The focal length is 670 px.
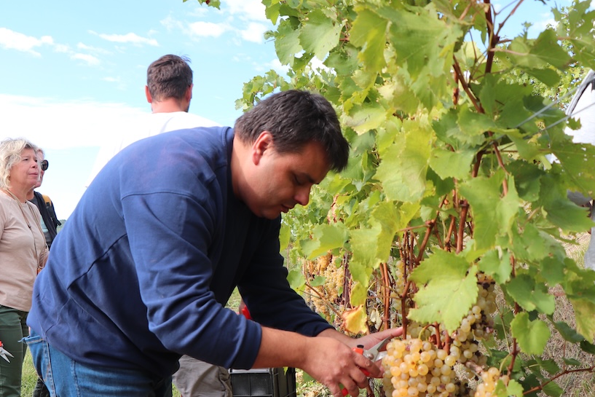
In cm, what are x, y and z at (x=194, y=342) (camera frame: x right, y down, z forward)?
(-24, 33, 151)

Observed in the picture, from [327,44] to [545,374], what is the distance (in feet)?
10.9

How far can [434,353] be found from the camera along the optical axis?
160 cm

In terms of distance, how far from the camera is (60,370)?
1868 millimetres

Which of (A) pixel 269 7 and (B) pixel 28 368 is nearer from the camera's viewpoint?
(A) pixel 269 7

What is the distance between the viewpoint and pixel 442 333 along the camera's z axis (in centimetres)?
172

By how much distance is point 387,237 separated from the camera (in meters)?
1.71

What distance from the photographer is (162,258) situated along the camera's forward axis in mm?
1532

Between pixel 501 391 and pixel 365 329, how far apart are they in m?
0.97

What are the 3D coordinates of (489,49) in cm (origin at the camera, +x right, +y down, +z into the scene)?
(38, -30, 137)

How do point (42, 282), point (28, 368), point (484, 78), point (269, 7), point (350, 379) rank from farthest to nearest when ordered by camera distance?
point (28, 368) > point (269, 7) > point (42, 282) > point (350, 379) > point (484, 78)

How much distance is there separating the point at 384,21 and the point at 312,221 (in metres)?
3.43

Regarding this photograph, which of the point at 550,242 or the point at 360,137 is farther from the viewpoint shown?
the point at 360,137

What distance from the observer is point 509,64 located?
4.90ft

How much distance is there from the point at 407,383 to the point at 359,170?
0.74 m

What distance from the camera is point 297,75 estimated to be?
3.93 meters

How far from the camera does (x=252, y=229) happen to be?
196 cm

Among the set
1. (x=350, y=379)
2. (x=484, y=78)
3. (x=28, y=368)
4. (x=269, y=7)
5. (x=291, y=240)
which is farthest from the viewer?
(x=291, y=240)

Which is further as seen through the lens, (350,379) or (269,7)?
(269,7)

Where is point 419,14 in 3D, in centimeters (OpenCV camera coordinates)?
(23, -35, 127)

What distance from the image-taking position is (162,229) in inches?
60.9

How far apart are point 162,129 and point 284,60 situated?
0.98 m

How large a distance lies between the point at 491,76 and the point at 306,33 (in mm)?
739
